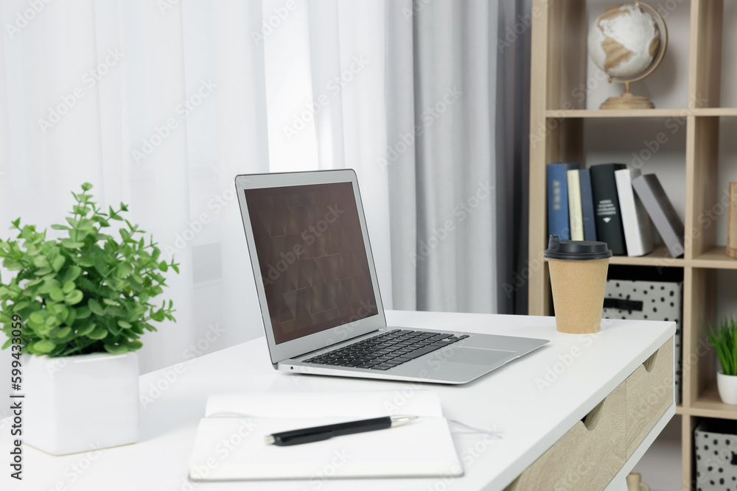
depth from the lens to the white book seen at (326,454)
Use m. Depth: 0.967 m.
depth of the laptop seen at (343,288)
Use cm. Its depth is about 138.0 cm.
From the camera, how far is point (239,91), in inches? Estimated at 64.8 in.
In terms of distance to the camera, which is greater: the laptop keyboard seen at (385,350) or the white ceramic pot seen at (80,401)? The laptop keyboard is more distant.
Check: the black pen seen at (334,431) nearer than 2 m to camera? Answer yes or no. Yes
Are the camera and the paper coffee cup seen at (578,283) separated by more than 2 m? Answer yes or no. No
